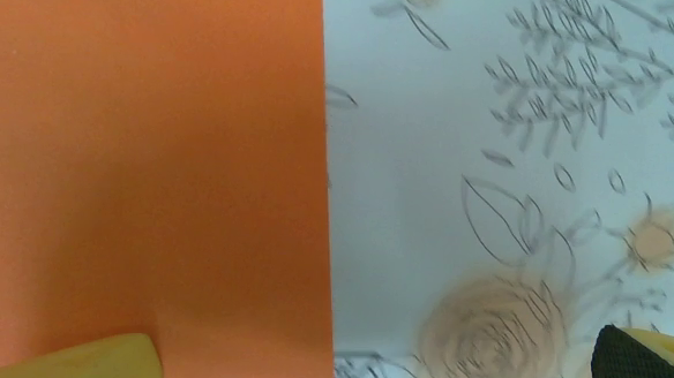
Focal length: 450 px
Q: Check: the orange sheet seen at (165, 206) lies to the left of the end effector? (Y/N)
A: Y
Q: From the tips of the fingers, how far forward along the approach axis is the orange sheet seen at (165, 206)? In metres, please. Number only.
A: 0.010
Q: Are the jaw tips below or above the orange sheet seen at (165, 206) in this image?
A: below
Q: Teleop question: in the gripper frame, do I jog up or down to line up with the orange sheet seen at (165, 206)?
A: up
